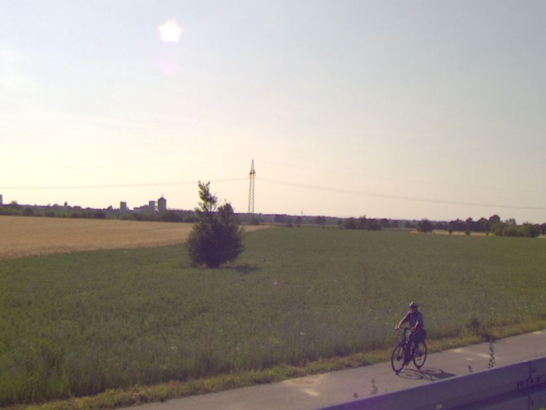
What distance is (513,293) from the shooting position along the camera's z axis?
41205 mm

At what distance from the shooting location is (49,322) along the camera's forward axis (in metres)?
20.6

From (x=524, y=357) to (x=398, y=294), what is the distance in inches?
673

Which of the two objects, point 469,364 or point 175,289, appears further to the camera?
point 175,289

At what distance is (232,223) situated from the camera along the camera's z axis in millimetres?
56385

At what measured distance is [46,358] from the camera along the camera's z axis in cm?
1434

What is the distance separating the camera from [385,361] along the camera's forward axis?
19549 mm

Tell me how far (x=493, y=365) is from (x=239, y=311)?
10.1m

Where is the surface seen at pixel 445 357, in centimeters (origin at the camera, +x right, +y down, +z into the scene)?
(499, 425, 2075)

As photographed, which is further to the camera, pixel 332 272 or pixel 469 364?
pixel 332 272

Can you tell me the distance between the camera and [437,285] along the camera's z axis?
1730 inches

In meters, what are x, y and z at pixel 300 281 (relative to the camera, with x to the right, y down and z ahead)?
(1.61, 4.37, 42.07)

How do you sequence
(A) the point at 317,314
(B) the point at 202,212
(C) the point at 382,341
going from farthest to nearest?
(B) the point at 202,212
(A) the point at 317,314
(C) the point at 382,341

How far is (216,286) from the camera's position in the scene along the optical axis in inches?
1466

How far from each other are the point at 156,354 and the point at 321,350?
16.7 feet

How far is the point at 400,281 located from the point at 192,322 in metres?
24.8

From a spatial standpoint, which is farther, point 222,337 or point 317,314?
point 317,314

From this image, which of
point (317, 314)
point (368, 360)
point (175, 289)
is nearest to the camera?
point (368, 360)

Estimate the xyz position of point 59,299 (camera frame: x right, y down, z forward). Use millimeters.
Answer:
(-8233, 3480, 26993)

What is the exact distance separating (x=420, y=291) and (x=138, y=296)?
1801 cm

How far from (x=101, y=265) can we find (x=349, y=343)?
32.1 metres

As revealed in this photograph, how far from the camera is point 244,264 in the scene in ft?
194

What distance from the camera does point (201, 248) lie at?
55350 millimetres
